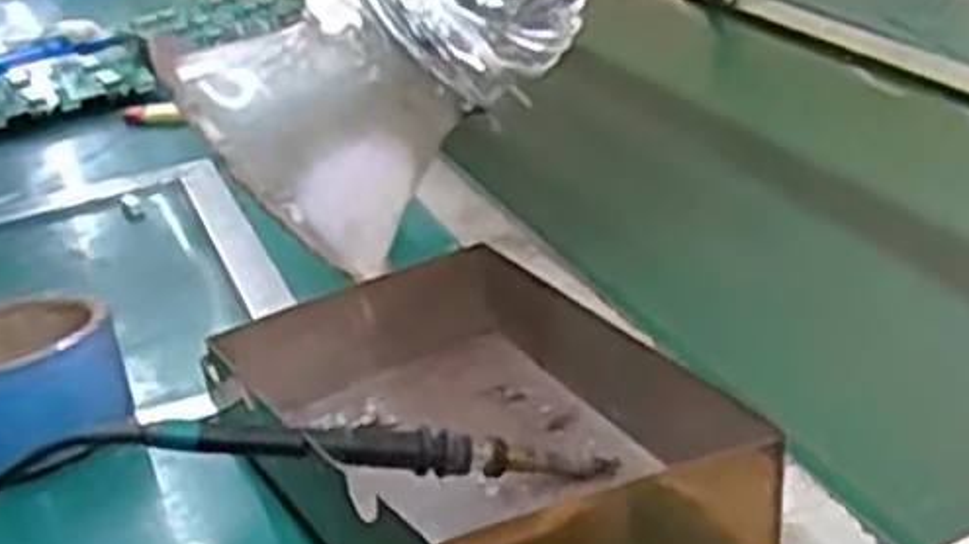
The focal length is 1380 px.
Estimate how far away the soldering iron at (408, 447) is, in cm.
62.1
